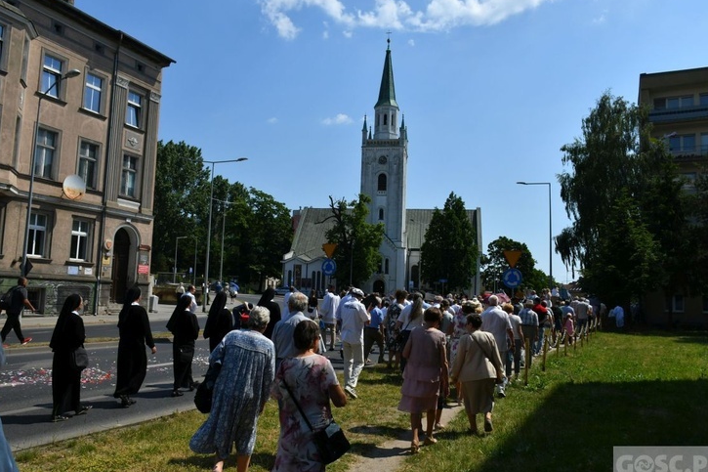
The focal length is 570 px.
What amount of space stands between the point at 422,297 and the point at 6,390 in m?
7.32

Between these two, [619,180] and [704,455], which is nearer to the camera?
[704,455]

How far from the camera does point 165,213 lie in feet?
244

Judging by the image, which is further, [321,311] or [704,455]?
[321,311]

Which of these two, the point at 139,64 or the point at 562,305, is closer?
the point at 562,305

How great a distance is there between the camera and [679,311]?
1567 inches

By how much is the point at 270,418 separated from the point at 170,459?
2312 millimetres

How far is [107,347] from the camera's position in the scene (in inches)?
617

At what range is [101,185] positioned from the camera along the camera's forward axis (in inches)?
1097

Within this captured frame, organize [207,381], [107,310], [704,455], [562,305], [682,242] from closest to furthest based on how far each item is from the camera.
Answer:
[207,381] < [704,455] < [562,305] < [107,310] < [682,242]

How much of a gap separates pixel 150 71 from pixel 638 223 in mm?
30127

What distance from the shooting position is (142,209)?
30099 mm

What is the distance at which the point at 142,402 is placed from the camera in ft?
30.3

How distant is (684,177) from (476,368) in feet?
117

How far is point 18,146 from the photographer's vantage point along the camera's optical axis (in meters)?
23.7

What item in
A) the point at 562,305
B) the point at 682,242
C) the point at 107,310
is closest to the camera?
the point at 562,305

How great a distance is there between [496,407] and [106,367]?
26.6ft

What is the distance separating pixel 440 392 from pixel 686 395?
614cm

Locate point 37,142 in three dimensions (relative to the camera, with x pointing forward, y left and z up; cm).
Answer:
(2491, 1376, 407)

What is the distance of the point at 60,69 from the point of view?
85.6 ft

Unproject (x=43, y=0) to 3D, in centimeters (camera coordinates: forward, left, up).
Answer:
(2471, 1338, 1014)

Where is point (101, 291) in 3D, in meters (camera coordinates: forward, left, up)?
(27.62, 12.21, -2.69)

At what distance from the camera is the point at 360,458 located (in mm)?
6614
